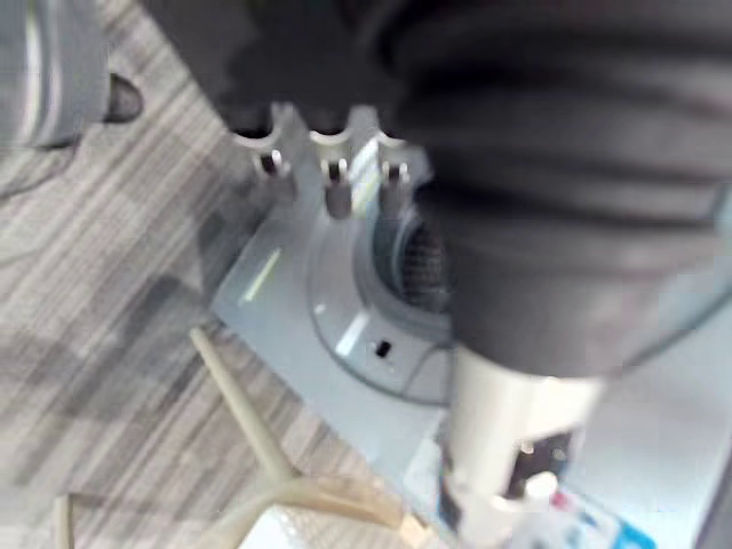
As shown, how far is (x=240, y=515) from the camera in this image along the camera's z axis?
11.90 inches

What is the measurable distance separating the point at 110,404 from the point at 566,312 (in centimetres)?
70.6

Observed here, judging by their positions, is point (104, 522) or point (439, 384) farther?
point (104, 522)

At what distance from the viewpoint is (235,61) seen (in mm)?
62

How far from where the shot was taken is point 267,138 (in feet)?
0.379

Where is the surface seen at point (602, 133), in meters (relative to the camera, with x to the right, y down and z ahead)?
(0.027, -0.018, 0.041)

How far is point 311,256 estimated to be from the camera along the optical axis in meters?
0.475

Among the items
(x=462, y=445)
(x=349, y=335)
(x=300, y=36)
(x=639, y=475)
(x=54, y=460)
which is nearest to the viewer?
(x=300, y=36)

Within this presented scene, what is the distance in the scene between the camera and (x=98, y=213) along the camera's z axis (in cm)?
49.3

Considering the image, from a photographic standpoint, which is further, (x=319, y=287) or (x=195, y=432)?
(x=195, y=432)

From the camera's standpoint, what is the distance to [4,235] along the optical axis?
438mm

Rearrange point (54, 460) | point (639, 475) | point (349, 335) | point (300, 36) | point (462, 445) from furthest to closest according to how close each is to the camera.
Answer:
point (54, 460), point (349, 335), point (639, 475), point (462, 445), point (300, 36)

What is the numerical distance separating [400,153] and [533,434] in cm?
9.1

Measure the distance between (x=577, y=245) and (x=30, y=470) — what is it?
0.774m

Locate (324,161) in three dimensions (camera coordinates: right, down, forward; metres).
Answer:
(-0.020, -0.048, 0.134)

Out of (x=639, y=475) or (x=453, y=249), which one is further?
(x=639, y=475)

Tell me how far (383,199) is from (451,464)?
0.108m

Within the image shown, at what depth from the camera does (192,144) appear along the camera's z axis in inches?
21.31

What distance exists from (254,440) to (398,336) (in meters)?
0.204

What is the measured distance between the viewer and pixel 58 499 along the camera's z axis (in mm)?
543

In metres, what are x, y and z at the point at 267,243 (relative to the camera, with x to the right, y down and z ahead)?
(-0.183, -0.071, 0.582)

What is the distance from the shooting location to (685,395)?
182 millimetres

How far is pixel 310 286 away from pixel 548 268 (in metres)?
0.406
